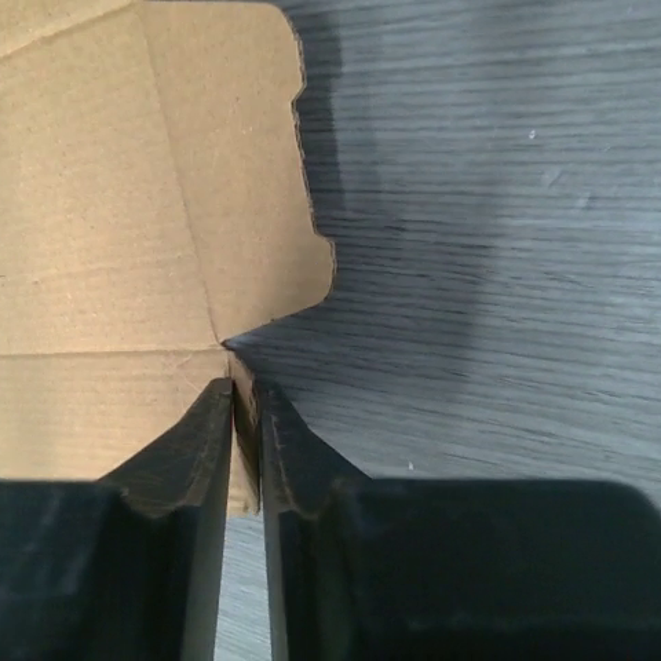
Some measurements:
Q1. What forward distance along the gripper's axis separates the fingertips from the cardboard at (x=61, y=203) in centimetres?
A1. 5.1 centimetres

Q2. Compared with the jaws, is the cardboard on the left or the right?
A2. left

